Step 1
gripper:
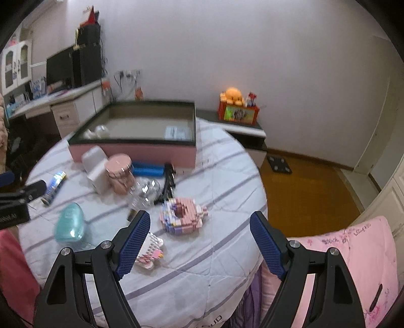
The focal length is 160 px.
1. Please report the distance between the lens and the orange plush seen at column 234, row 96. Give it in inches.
43.5 inches.
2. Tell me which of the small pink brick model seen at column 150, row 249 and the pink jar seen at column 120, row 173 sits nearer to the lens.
The small pink brick model.
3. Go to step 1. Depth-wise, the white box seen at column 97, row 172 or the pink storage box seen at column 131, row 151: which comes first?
The white box.
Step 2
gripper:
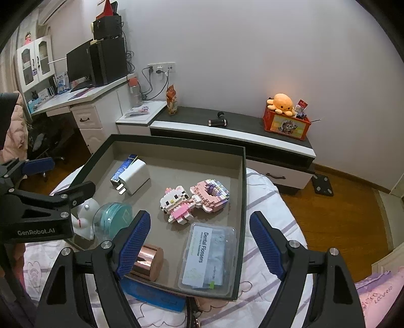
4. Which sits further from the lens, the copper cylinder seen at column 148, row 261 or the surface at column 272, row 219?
The surface at column 272, row 219.
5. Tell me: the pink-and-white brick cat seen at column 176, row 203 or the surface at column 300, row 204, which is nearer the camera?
The pink-and-white brick cat seen at column 176, row 203.
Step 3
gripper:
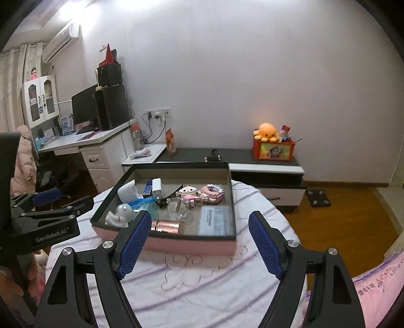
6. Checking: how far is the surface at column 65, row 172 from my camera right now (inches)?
54.0 inches.
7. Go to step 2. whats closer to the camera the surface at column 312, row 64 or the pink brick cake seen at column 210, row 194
The pink brick cake seen at column 210, row 194.
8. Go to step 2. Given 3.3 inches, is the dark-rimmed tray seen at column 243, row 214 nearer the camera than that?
No.
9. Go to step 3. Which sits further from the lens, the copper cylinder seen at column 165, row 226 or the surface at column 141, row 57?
The surface at column 141, row 57.
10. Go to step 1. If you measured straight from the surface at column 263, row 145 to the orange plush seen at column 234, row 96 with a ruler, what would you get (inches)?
19.0 inches.
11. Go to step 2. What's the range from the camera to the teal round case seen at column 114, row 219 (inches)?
6.8 inches.
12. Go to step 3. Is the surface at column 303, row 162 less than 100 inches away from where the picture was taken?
Yes.
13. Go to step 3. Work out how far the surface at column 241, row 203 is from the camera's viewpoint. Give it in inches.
13.6 inches.
